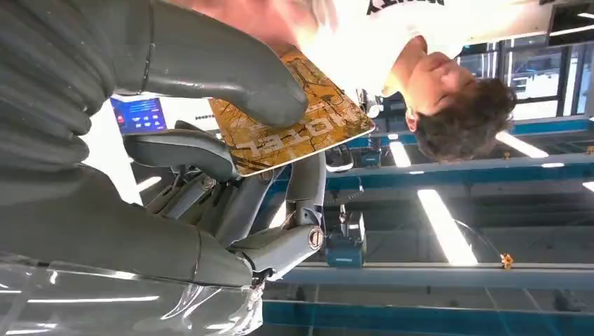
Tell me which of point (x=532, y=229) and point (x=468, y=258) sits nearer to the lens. Point (x=468, y=258) is in front.
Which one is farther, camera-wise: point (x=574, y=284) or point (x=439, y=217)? I'd go with point (x=439, y=217).
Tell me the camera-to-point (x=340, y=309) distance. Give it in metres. Point (x=340, y=309) sits about 2.13 m away.
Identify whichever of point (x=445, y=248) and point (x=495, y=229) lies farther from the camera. That's point (x=495, y=229).
